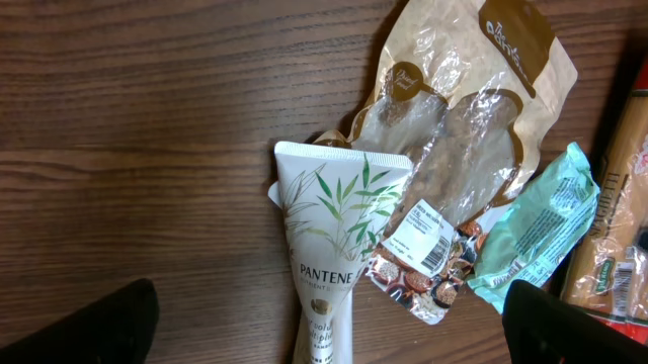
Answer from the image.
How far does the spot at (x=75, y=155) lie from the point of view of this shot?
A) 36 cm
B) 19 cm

B)

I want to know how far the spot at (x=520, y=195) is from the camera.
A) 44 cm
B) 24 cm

B)

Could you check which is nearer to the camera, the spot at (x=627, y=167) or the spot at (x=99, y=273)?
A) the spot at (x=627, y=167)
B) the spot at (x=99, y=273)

B)

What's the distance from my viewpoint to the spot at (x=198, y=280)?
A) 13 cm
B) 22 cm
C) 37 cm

B)

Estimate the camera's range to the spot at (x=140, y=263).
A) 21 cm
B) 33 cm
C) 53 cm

A)

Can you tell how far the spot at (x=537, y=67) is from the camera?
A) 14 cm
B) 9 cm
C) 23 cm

C)

